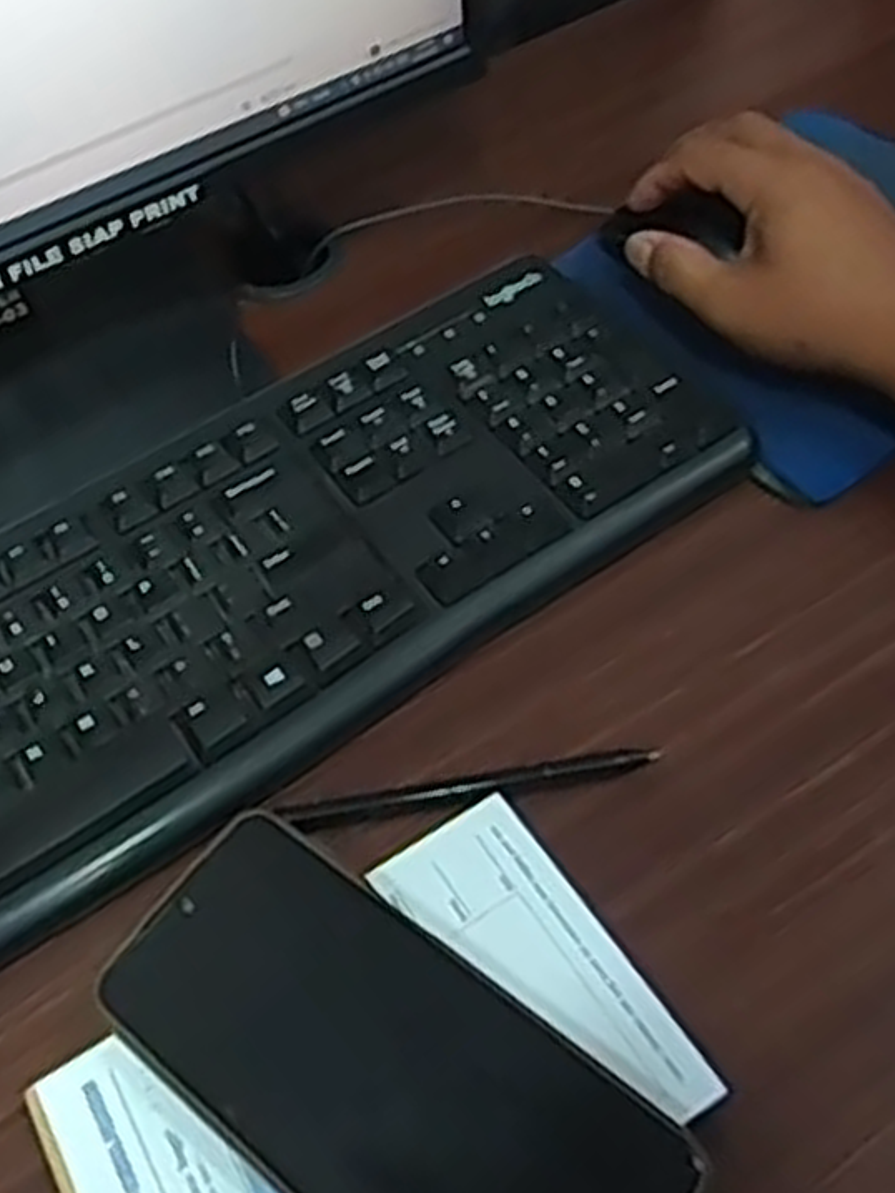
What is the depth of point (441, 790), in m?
0.410
